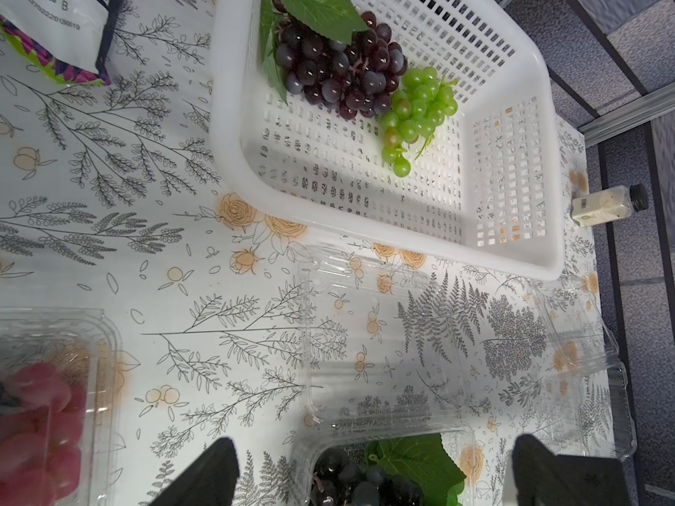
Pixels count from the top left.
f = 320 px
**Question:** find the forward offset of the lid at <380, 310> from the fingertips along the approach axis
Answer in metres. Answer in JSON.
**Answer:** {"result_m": 0.210}

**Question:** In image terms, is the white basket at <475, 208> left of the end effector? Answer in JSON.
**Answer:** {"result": false}

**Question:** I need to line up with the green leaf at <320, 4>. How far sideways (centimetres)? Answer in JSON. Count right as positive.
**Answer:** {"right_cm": -4.1}

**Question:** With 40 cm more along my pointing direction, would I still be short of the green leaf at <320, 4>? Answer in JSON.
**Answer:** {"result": false}

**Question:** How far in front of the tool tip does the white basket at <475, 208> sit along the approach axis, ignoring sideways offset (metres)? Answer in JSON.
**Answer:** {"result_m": 0.336}

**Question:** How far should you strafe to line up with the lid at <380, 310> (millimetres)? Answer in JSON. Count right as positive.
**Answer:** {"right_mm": 10}

